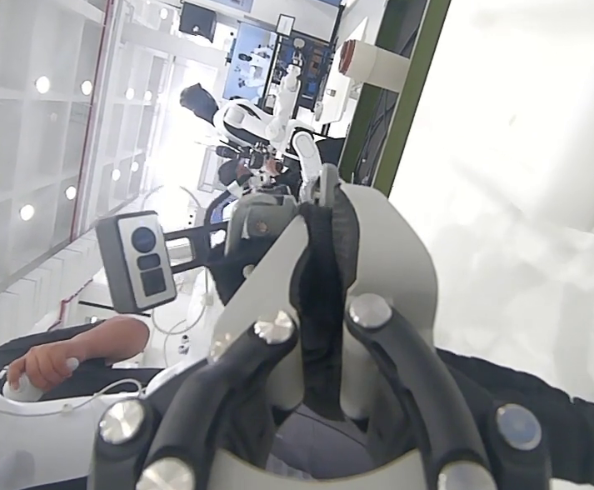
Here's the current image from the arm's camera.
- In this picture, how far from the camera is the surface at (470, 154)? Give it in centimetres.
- About 35.1 centimeters.
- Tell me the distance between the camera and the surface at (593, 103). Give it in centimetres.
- About 22.1 centimeters.
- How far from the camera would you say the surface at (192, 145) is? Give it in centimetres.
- About 680.9 centimeters.
